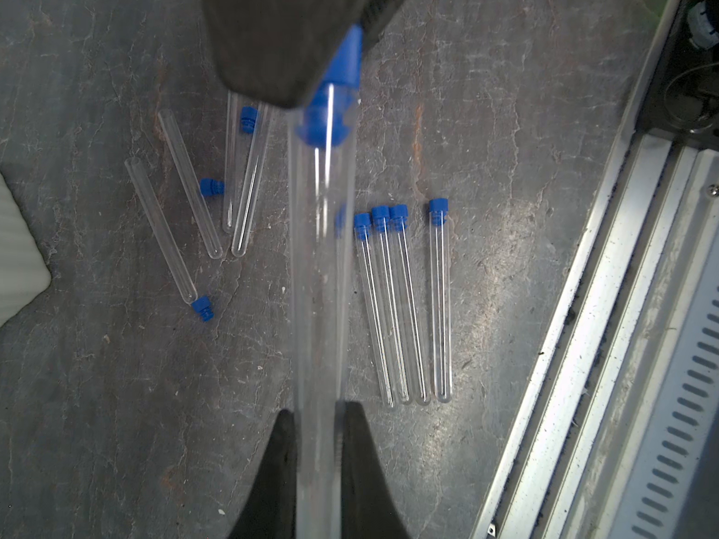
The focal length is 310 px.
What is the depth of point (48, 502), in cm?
30.3
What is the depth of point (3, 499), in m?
0.310
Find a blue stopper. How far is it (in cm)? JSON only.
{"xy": [202, 304], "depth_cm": 28.4}
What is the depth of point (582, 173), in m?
0.261
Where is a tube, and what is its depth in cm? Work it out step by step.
Location: (166, 116)
Edges: (163, 110), (218, 258)
Apparent size = sqrt((218 - 163)^2 + (258 - 110)^2) = 158 px
Physical size: about 15.8 cm
Distance = focal length * physical size / apparent size = 310 * 15.8 / 158 = 31.0 cm
